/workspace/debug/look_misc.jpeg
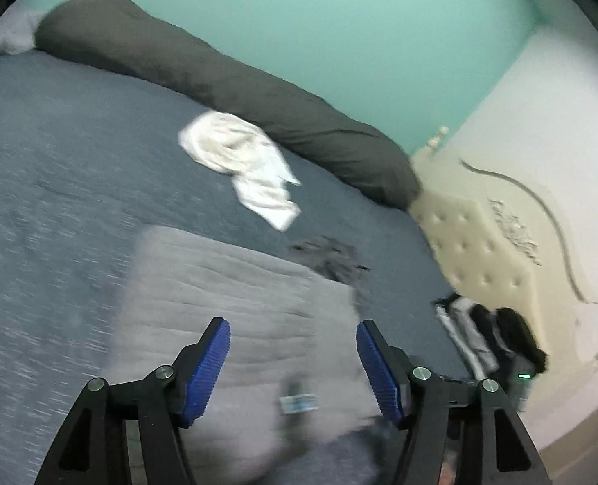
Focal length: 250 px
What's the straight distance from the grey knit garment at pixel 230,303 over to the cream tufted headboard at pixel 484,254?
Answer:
33.8 in
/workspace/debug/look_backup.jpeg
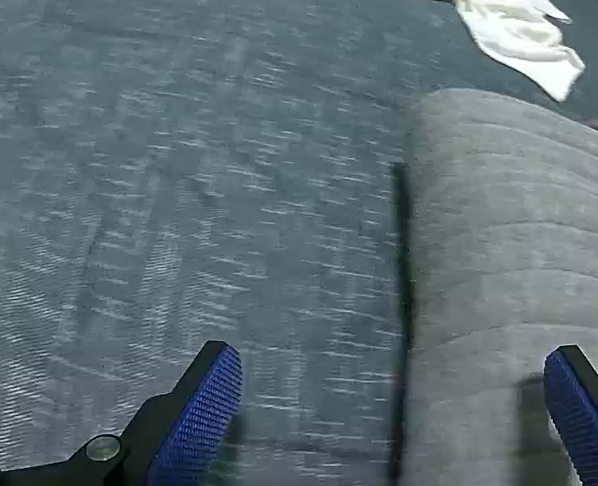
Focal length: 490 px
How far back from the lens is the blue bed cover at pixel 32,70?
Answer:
8.8 in
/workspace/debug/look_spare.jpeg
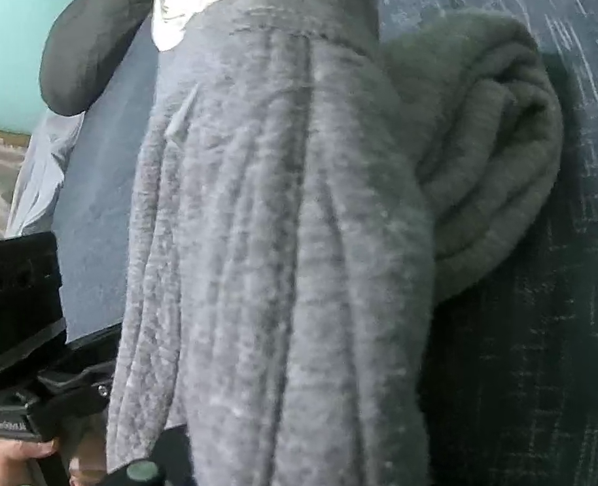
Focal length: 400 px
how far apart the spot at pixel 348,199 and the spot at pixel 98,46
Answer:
43.6 in
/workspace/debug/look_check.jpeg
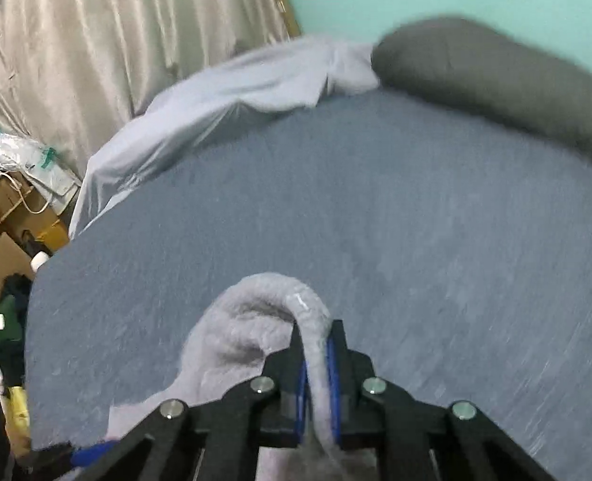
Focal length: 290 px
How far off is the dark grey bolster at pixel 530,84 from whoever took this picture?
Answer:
16.6 in
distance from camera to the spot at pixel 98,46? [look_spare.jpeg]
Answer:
35.0 in
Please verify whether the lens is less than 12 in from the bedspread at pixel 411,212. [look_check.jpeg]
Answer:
no
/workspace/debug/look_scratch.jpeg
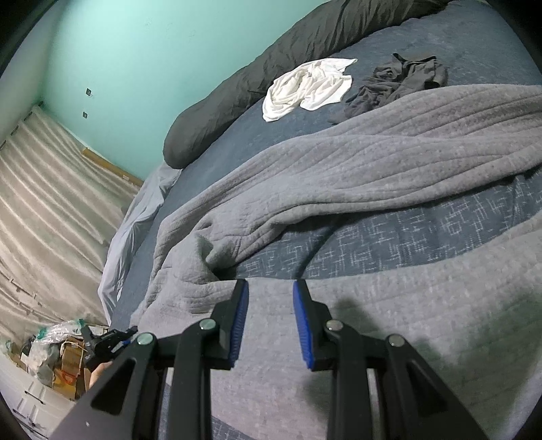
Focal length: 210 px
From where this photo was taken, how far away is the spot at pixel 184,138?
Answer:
38.9 in
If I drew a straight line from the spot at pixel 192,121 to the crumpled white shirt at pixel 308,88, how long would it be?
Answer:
30.1 in
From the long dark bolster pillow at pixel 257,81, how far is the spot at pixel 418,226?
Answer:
33.9 in
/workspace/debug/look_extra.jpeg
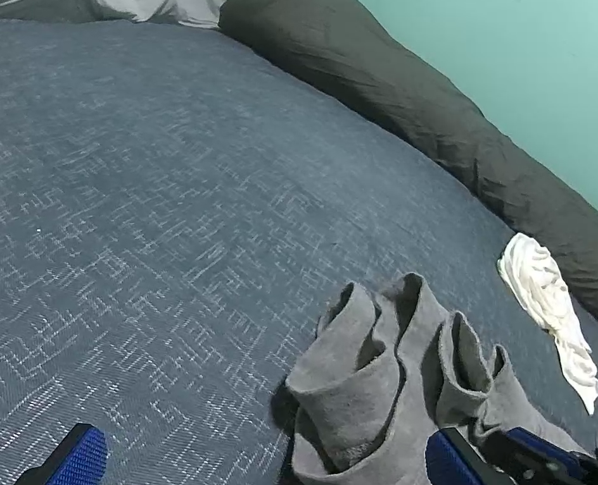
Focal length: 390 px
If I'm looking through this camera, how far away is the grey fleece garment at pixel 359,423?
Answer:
6.4 in
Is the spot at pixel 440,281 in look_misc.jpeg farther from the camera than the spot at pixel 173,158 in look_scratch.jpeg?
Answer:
no
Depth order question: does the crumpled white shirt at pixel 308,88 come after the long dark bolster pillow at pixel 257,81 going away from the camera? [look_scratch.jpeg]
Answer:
no
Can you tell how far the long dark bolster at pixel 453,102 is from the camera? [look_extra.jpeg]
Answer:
33.7 in
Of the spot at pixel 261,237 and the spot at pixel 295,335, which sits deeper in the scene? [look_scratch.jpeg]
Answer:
the spot at pixel 261,237
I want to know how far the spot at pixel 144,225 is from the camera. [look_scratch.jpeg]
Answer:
39.4 in
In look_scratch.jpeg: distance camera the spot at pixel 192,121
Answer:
37.7 in
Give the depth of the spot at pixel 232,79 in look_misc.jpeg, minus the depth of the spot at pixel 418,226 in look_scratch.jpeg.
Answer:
13.8 in
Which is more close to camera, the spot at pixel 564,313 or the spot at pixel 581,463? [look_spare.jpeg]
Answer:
the spot at pixel 581,463
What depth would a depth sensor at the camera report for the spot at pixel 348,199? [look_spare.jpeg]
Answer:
2.9 in
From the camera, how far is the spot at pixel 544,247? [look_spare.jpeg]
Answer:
4.7 in
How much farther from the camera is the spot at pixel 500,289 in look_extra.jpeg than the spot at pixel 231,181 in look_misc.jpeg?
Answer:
6.4 in
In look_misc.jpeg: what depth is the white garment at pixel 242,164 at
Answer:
15.6 in
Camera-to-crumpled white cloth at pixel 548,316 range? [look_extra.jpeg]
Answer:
21.6 in
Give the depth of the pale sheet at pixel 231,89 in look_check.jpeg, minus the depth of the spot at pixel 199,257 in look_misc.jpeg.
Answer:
20.3 in
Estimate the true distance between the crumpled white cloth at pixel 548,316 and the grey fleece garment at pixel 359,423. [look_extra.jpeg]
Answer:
21.6 in
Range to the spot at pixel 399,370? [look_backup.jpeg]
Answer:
7.4 in
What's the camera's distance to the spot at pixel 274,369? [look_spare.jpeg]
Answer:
2.8 in
